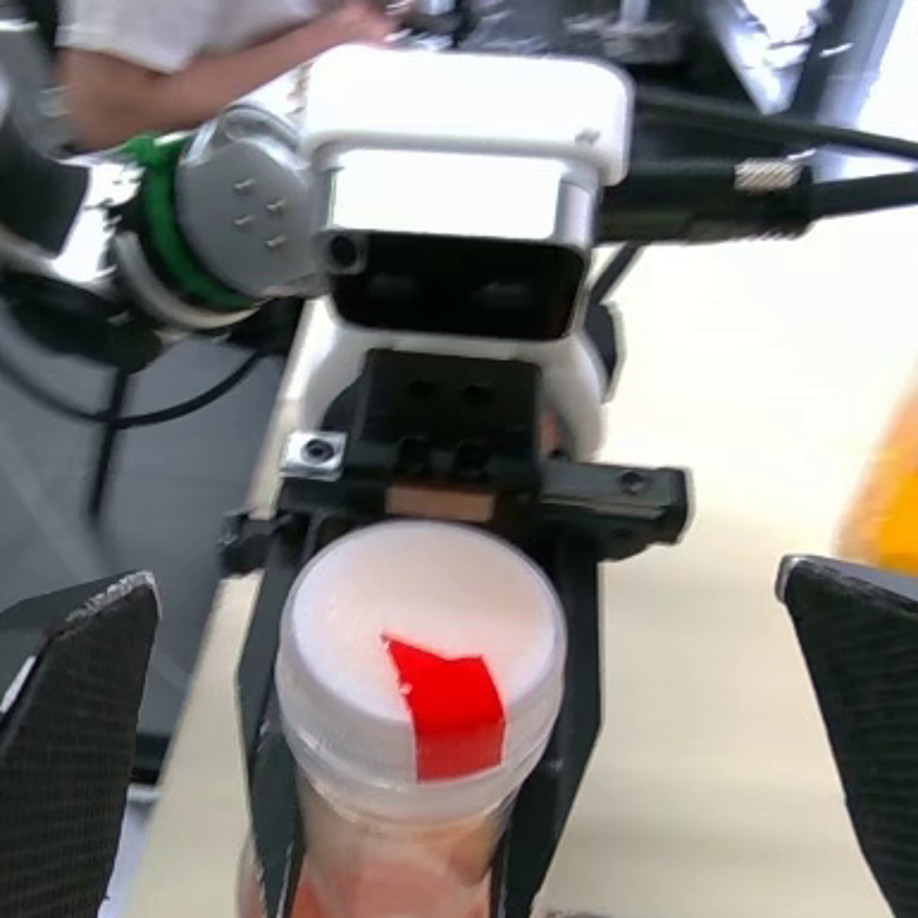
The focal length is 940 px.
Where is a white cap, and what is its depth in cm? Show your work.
Position in the image: (439, 587)
Endpoints: (408, 819), (431, 522)
Span in pixels = √((431 − 408)² + (819 − 522)²) = 298 px
Real span ≈ 4.0 cm
Distance from the camera = focal length × real span / span in pixels = 940 × 4.0 / 298 = 12.6 cm
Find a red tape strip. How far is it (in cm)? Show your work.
Position in the image: (449, 695)
Endpoints: (439, 656), (468, 774)
Span in pixels = √((468 − 439)² + (774 − 656)²) = 122 px
Real span ≈ 1.5 cm
Distance from the camera = focal length × real span / span in pixels = 940 × 1.5 / 122 = 11.6 cm
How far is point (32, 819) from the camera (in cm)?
6.8
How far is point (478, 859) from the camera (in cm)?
13.7
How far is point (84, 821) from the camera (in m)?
0.076
